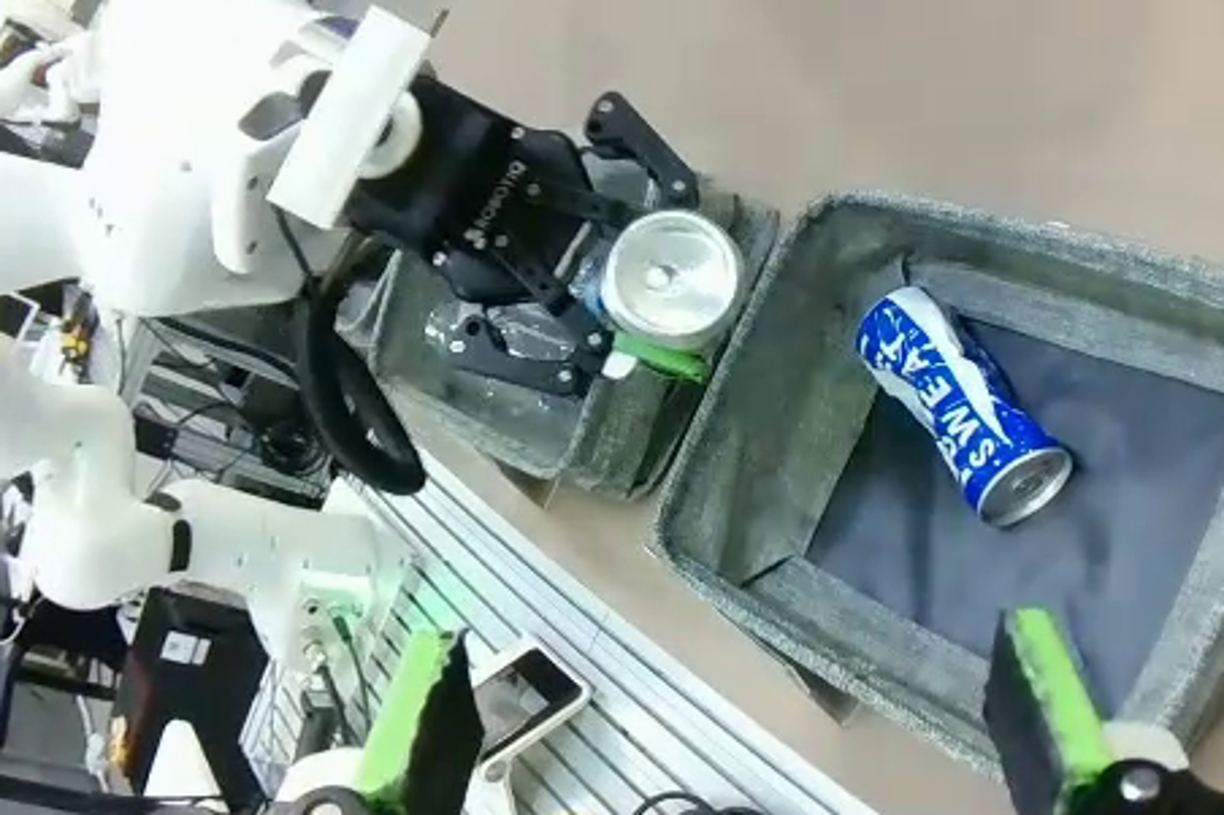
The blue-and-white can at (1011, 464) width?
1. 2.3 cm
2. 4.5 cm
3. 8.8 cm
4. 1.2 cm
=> 2
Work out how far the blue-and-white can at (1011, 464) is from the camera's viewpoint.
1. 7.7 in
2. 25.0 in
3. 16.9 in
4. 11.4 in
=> 3
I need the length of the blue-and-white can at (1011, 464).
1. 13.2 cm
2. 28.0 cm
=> 1
